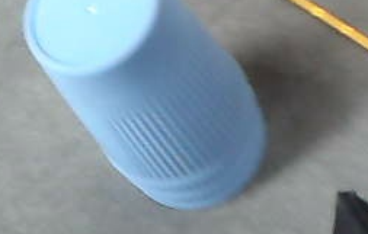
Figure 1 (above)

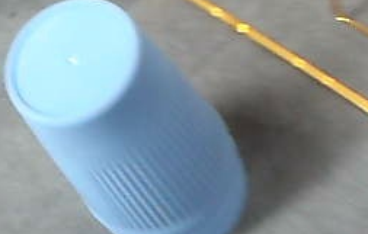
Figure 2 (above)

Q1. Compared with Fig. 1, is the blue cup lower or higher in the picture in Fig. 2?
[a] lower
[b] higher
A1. a

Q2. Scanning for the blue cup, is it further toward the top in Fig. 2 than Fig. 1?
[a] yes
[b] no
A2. b

